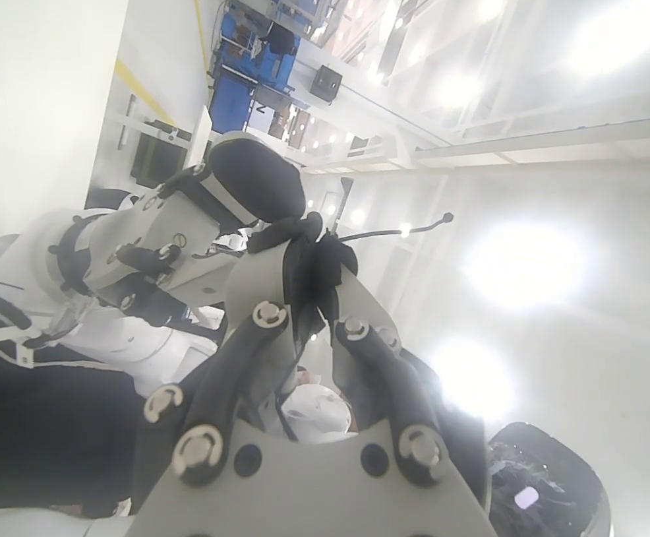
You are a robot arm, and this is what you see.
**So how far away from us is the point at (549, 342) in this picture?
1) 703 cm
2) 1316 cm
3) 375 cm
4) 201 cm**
3

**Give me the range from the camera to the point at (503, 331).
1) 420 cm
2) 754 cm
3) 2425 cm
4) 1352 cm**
1

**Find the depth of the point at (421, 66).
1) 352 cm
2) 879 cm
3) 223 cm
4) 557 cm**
4

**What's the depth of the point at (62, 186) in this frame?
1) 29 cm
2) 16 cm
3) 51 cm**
3

